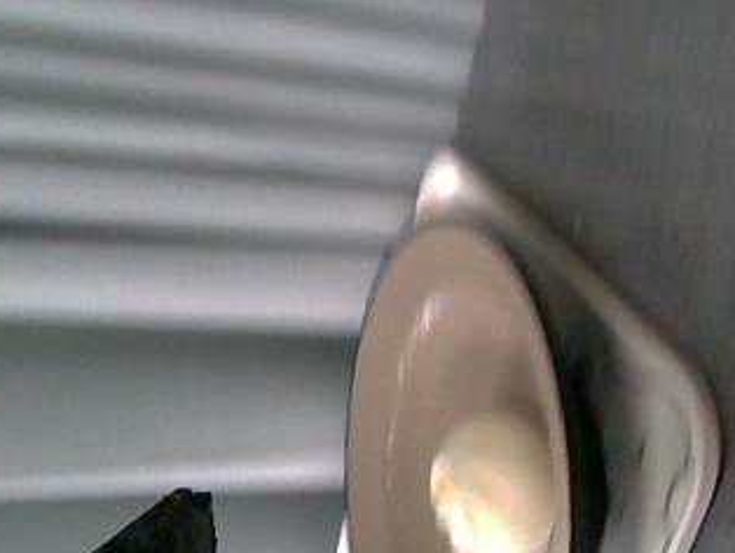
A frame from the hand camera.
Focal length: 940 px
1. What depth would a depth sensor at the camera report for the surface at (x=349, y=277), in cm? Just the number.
53.1
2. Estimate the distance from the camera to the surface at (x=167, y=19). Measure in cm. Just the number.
44.6
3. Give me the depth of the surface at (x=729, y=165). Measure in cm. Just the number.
29.2
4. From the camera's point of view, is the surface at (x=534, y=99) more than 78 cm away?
No
